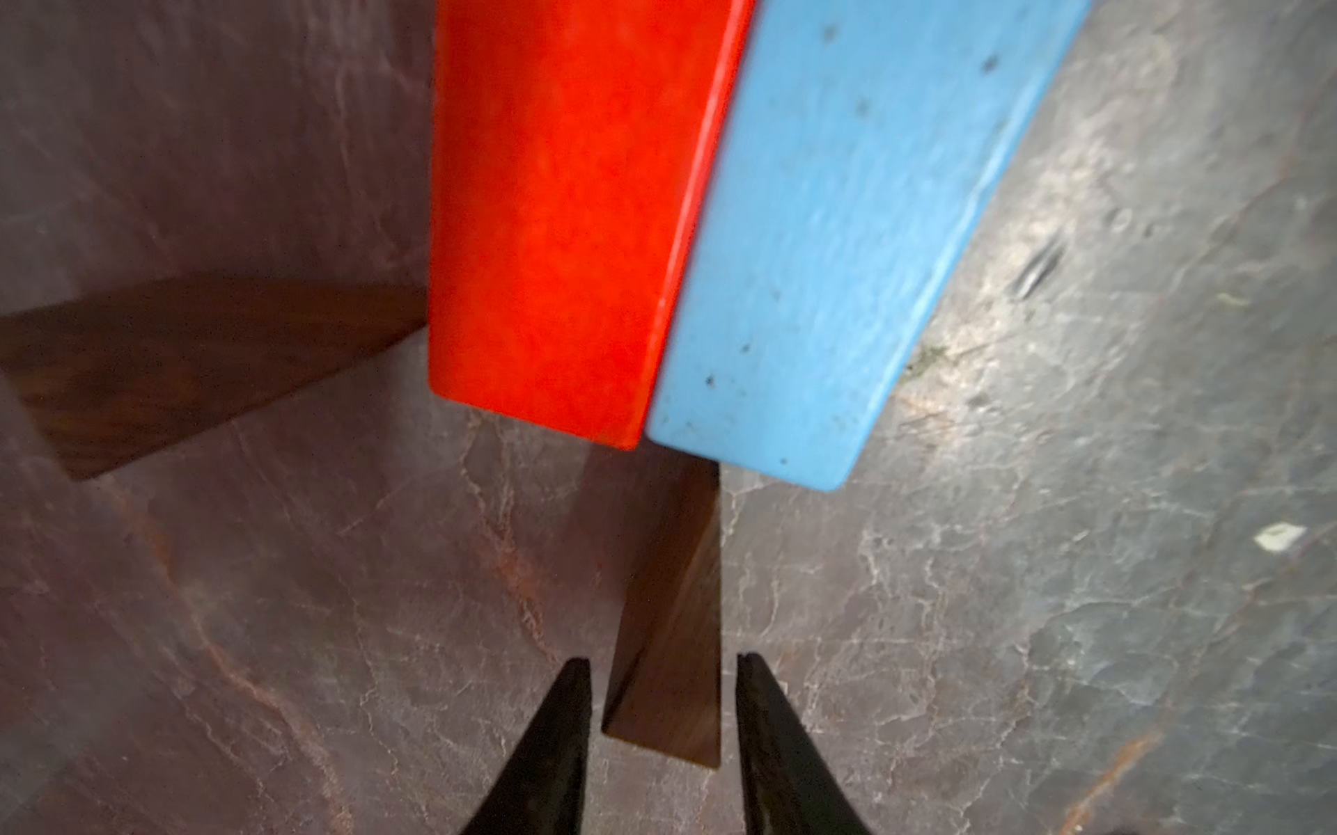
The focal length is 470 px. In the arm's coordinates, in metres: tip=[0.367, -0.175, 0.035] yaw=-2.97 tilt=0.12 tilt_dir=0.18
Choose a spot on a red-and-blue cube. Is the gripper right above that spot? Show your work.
Red-and-blue cube: pixel (579, 217)
Where the gripper would land: (675, 590)
Error right in the picture ≈ -0.008 m
Error up in the picture ≈ 0.083 m
Picture right, in the arm's axes = (cos(yaw), sin(yaw)) = (cos(-2.97), sin(-2.97)) = (-0.985, -0.171)
Picture up, in the arm's axes = (-sin(yaw), cos(yaw)) = (0.171, -0.985)
Move = error right * picture right + error up * picture up = -0.008 * (-0.985, -0.171) + 0.083 * (0.171, -0.985) = (0.022, -0.080) m
Target = tip + move = (0.367, -0.175) + (0.022, -0.080) = (0.389, -0.255) m
Length of the move = sqrt(0.022^2 + (-0.080)^2) = 0.083 m
Lined up (within 0.02 m)? 0.083 >= 0.02, so no
